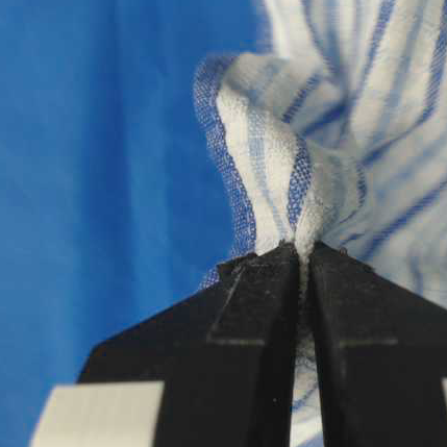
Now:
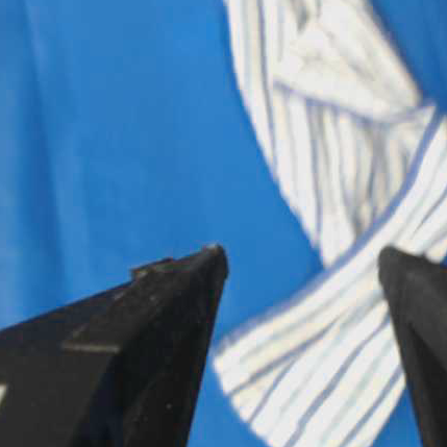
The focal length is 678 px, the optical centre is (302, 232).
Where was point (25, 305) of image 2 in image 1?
[75, 333]
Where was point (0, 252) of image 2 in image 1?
[50, 257]
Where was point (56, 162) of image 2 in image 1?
[134, 142]
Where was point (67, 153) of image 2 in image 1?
[148, 132]
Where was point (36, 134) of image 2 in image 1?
[112, 103]
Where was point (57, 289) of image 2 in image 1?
[119, 315]
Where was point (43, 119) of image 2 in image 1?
[122, 83]
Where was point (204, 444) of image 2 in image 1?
out of view
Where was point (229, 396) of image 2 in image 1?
out of view
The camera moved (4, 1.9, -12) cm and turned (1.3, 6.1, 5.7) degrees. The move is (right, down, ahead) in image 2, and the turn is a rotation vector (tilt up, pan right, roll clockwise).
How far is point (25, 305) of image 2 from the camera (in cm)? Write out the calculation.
Match in image 1: (75, 333)
Lens distortion: small
With the camera's turn undone = (75, 333) rotated by (-1.3, -6.1, -5.7) degrees = (3, 380)
Disparity in y = 380 - 305 = 75 px
Pixels from centre = 380 - 232 = 148 px
Depth = (focal length * move down - pixels from centre * move ahead) / disparity = (678 * 1.9 - 148 * (-12)) / 75 = (1288.2 - (-1776)) / 75 = 3064.2 / 75 = 40.9 cm
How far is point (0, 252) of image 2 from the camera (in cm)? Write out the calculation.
Match in image 1: (50, 257)
Lens distortion: small
With the camera's turn undone = (50, 257) rotated by (-1.3, -6.1, -5.7) degrees = (-31, 304)
Disparity in y = 304 - 252 = 52 px
Pixels from centre = 304 - 232 = 72 px
Depth = (focal length * move down - pixels from centre * move ahead) / disparity = (678 * 1.9 - 72 * (-12)) / 52 = (1288.2 - (-864)) / 52 = 2152.2 / 52 = 41.4 cm
